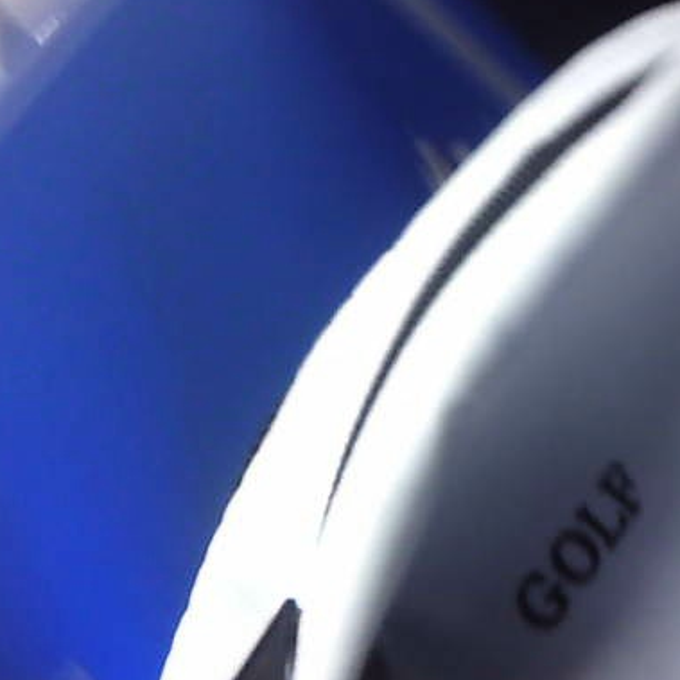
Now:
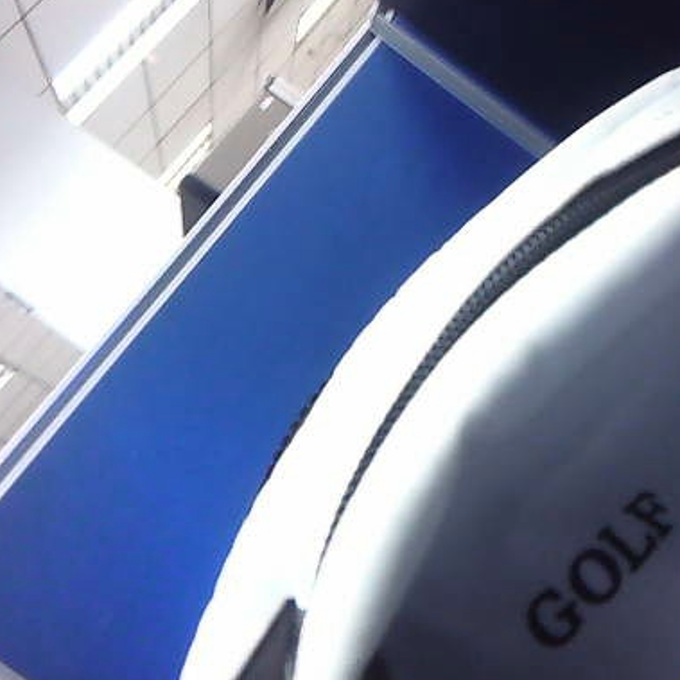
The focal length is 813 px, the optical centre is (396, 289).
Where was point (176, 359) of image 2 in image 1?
out of view
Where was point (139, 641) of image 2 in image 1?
out of view
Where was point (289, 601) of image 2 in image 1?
on the gripper
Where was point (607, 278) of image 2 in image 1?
moved
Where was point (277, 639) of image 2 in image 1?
on the gripper
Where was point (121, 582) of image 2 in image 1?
out of view
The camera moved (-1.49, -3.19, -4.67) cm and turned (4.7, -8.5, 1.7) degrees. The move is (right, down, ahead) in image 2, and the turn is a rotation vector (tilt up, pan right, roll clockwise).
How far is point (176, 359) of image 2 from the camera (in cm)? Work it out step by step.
Match in image 1: out of view, so can't triangulate
Depth ≈ 56.4 cm
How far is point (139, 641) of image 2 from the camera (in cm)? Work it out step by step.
Match in image 1: out of view, so can't triangulate
Depth ≈ 51.1 cm
